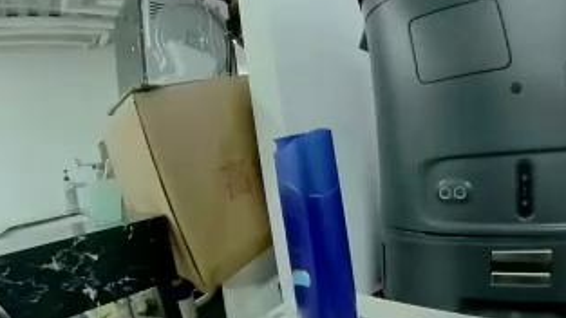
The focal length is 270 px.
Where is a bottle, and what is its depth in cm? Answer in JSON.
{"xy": [306, 159], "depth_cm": 12.7}
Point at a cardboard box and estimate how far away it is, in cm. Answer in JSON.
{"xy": [181, 143], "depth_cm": 54.5}
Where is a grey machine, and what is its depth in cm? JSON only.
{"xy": [503, 29], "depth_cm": 31.9}
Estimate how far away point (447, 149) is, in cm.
42.0
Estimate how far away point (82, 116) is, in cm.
251.2
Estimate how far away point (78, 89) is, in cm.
246.0
